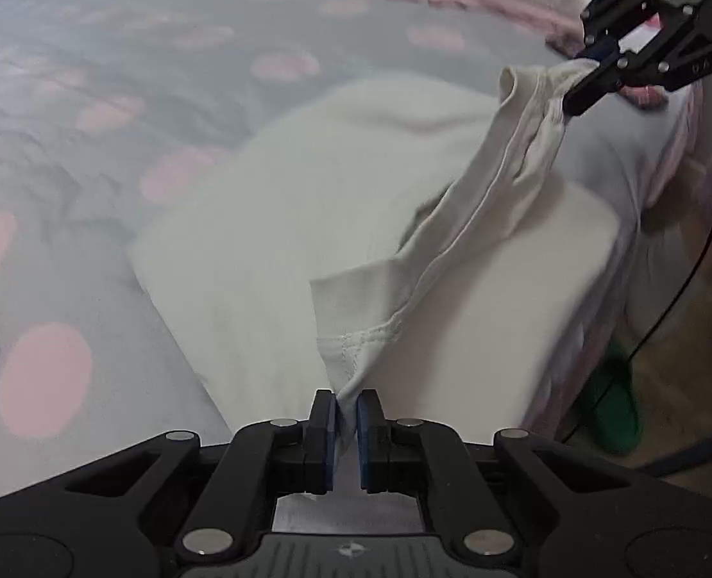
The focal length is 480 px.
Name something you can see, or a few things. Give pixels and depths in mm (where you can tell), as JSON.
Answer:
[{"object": "white garment", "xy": [347, 220]}, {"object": "bed", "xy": [91, 72], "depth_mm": 448}]

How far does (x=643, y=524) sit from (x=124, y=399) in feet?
0.758

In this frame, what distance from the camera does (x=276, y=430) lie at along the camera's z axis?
0.096 m

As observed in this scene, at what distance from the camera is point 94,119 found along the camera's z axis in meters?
0.378

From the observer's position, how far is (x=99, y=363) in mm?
231

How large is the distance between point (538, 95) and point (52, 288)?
0.311m

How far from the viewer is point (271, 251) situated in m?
0.232

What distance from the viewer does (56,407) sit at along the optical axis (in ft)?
0.700

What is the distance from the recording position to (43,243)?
281 mm

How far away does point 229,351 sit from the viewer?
0.200 m

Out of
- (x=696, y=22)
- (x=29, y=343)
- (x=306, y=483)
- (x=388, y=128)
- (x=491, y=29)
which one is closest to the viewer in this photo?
(x=306, y=483)

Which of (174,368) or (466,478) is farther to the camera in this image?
(174,368)

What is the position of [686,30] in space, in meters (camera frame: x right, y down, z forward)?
(0.183, -0.142, 0.188)

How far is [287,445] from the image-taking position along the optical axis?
96 millimetres

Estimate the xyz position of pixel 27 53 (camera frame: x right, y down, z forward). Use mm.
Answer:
(-484, -349, 523)

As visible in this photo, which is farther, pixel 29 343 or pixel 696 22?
pixel 29 343

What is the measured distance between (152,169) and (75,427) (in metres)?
0.201

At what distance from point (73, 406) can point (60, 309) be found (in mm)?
68
